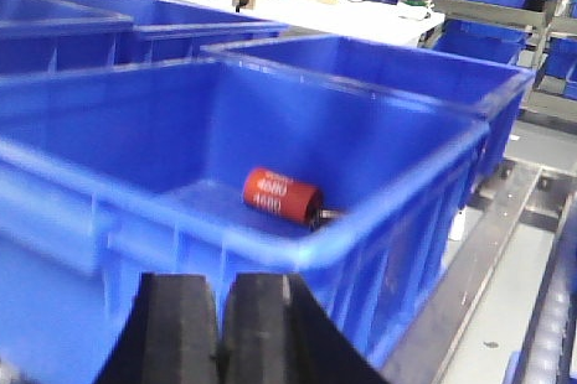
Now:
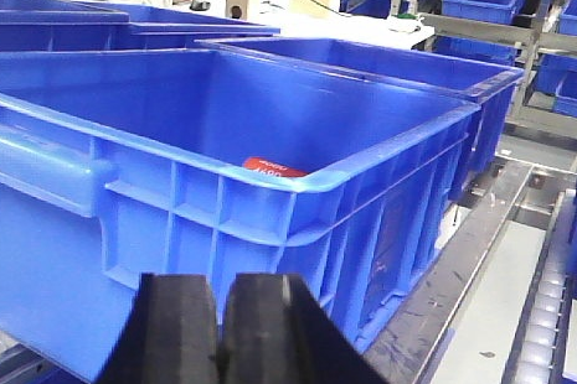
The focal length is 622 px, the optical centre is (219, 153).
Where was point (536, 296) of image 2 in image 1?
[541, 318]
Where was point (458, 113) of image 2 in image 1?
[466, 136]
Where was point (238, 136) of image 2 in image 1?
[244, 147]
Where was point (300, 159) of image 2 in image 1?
[306, 171]
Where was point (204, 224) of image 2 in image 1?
hidden
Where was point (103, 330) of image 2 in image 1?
hidden
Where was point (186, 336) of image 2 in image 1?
on the gripper
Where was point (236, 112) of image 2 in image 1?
[241, 122]
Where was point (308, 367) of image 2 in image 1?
on the gripper
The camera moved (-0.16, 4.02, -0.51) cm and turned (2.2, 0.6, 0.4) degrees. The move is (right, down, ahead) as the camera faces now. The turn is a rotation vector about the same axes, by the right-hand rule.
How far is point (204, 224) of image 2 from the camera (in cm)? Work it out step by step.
In image 1: hidden, so can't triangulate
Depth by eye ≈ 27.8 cm
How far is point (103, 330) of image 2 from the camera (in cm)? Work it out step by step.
In image 1: hidden, so can't triangulate
Depth by eye ≈ 33.4 cm
